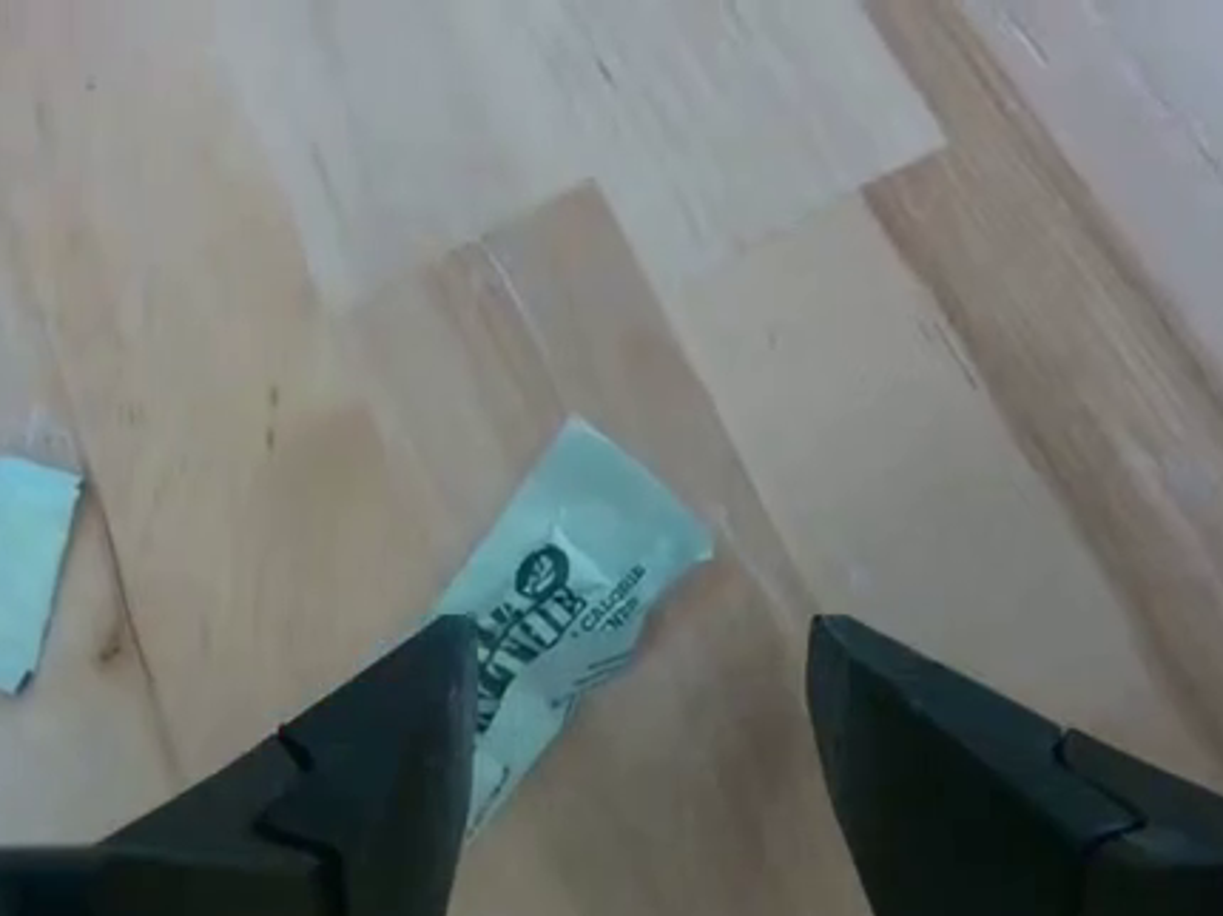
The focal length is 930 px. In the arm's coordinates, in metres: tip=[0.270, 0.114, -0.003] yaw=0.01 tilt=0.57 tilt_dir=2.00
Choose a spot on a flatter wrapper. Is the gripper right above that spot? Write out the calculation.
Flatter wrapper: at (595, 539)
Spot straight below the gripper: (676, 666)
Gap right in the image ≈ -0.010 m
Gap up in the image ≈ 0.017 m
Image right, in the arm's axes = (cos(yaw), sin(yaw)) = (cos(0.01), sin(0.01)) = (1.000, 0.010)
Image up, in the arm's axes = (-sin(yaw), cos(yaw)) = (-0.010, 1.000)
Move = gap right × image right + gap up × image up = -0.010 × (1.000, 0.010) + 0.017 × (-0.010, 1.000) = (-0.010, 0.017) m
Goal = tip + move = (0.270, 0.114) + (-0.010, 0.017) = (0.260, 0.131) m
Length of the move = √((-0.010)² + 0.017²) = 0.01972 m
Lined up (within 0.02 m)? 0.01972 < 0.02, so yes
